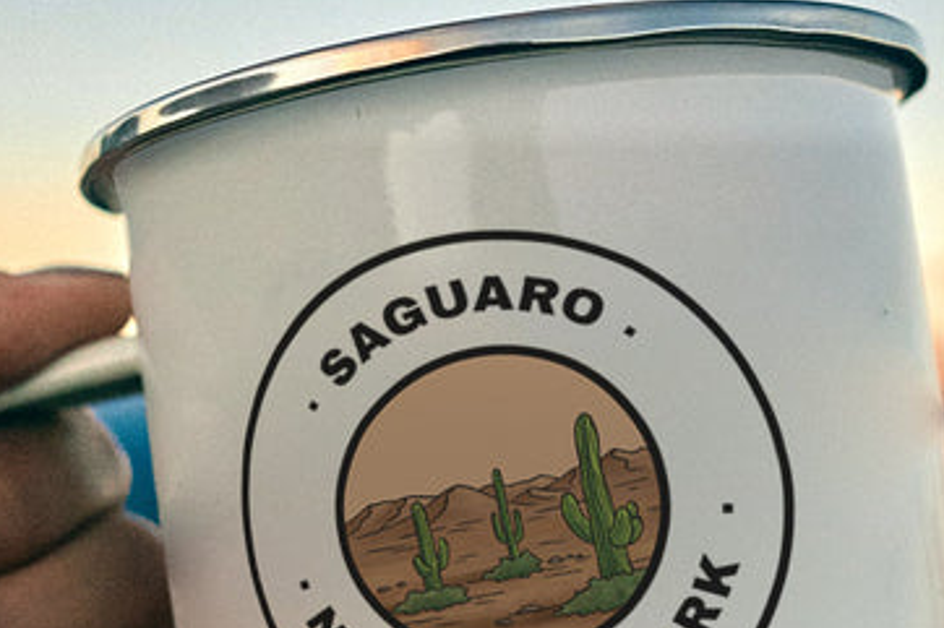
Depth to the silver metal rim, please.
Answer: about 19.8 cm
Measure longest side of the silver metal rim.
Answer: about 7.9 cm
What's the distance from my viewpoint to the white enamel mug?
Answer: about 19.9 cm
